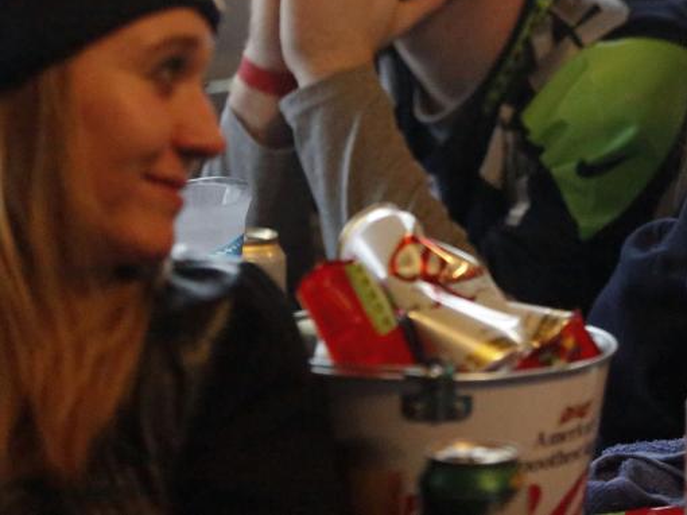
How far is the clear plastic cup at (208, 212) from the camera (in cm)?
651.2
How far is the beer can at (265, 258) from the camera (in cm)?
638.0
